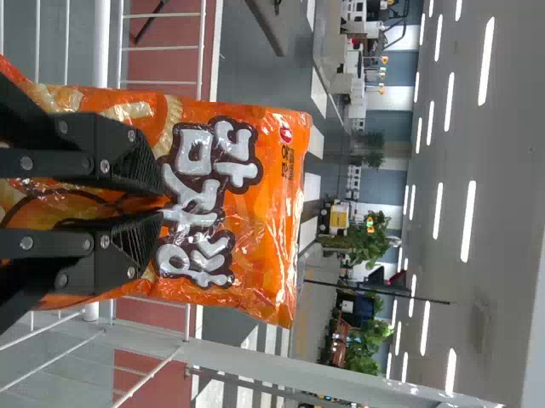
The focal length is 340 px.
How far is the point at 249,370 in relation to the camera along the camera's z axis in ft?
0.893

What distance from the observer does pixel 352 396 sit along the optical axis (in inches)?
9.74

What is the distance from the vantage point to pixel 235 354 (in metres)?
0.280

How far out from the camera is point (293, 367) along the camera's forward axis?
26.2 centimetres
